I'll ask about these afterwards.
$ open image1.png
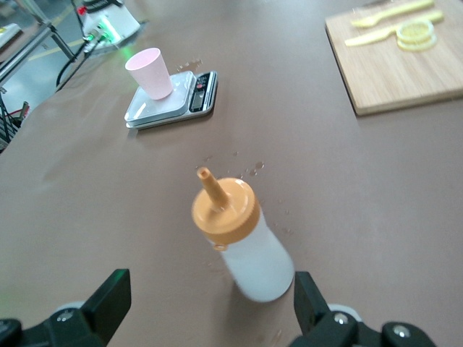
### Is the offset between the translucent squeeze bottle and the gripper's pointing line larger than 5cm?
no

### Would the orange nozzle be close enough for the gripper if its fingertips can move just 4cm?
no

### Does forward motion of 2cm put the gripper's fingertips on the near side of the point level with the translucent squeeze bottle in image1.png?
yes

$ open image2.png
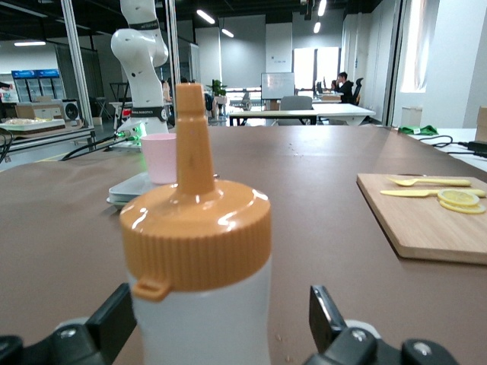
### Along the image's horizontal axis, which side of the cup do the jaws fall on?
right

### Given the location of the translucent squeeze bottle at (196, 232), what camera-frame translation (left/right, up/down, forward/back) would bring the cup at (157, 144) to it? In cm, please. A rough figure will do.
right: 13cm, down: 8cm and back: 41cm

